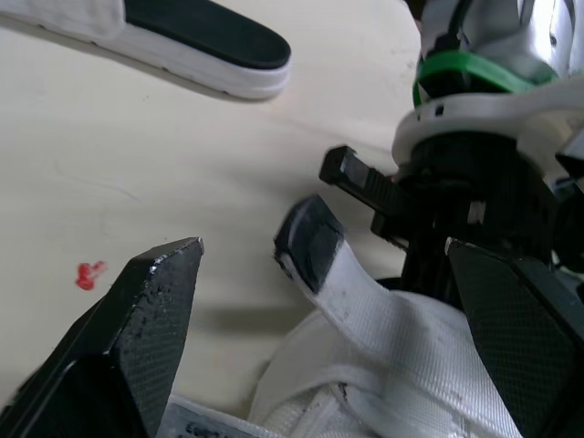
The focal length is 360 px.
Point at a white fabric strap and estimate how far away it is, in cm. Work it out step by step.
Position in the image: (89, 18)
Edge pixels: (25, 19), (124, 19)
Apparent span = 124 − 25 = 99 px
True span ≈ 5.9 cm
Distance from the camera = focal length × true span ÷ apparent span = 360 × 5.9 ÷ 99 = 21.5 cm
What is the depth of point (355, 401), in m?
0.091
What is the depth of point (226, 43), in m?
0.244
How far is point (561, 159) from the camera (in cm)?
11.7
